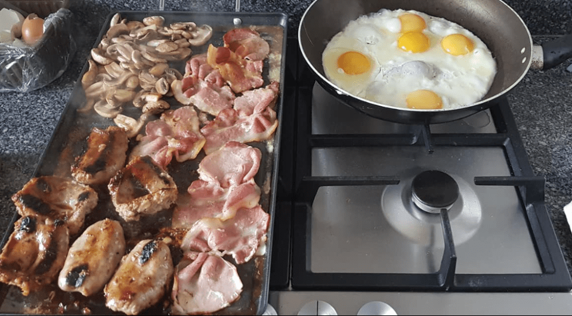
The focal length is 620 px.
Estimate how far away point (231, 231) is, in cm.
70.4
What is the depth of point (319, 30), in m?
0.880
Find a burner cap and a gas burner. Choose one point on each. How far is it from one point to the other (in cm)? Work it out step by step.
Burner cap: at (434, 191), depth ≈ 70.9 cm
Gas burner: at (426, 219), depth ≈ 72.1 cm
Difference in the image plane ≈ 3.4 cm
Depth difference = 72.1 - 70.9 = 1.2 cm
Distance = √(difference in the image plane² + depth difference²) = √(3.4² + 1.2²) = 3.6 cm
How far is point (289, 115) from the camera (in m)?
0.832
